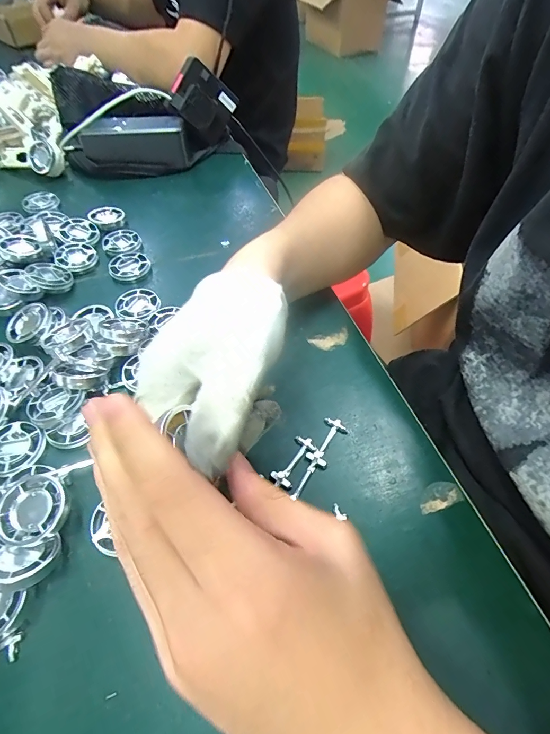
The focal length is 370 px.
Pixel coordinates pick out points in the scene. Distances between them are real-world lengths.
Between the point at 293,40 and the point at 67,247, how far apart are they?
788 mm

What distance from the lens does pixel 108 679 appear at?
7.45 inches

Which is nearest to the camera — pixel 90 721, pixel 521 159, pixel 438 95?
pixel 90 721

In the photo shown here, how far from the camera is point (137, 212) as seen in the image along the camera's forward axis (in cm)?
44.1

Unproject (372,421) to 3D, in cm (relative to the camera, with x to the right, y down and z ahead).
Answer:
(7.2, 4.0, 27.7)

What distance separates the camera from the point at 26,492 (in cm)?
22.1

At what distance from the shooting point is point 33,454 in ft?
0.825

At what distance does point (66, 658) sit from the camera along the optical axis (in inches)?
7.59

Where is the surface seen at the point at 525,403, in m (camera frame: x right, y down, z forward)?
(0.195, 0.029, 0.291)

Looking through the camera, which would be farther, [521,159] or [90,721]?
[521,159]

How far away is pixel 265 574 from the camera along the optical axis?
107 millimetres

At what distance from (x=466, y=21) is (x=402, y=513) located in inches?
12.59

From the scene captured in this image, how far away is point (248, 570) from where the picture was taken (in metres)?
0.106

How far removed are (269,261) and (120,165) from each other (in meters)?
0.391

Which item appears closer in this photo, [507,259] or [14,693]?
[14,693]

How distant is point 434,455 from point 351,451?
0.188ft

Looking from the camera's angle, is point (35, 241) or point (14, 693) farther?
point (35, 241)

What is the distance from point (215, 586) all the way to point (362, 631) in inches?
2.04

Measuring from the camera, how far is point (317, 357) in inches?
12.42

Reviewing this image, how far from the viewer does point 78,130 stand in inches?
18.51

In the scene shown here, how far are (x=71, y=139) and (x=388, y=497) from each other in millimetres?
569

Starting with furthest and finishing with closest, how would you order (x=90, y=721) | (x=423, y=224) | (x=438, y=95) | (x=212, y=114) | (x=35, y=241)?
1. (x=212, y=114)
2. (x=35, y=241)
3. (x=423, y=224)
4. (x=438, y=95)
5. (x=90, y=721)

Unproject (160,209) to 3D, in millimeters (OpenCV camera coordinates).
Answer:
(-138, -190, 452)
